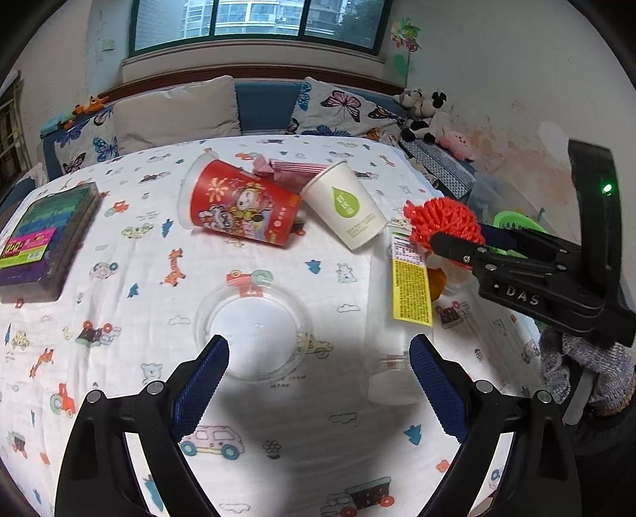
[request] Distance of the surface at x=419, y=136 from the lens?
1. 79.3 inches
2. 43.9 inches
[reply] 2
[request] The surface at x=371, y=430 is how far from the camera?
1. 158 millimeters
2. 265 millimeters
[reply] 1
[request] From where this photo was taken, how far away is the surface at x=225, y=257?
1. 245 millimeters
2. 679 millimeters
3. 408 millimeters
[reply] 1
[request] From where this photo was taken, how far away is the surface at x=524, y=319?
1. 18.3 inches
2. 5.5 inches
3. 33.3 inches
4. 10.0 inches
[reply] 4
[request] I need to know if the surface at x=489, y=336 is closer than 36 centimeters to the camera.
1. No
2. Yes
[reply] 2
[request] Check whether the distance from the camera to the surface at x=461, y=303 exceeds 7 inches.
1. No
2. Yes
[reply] 2
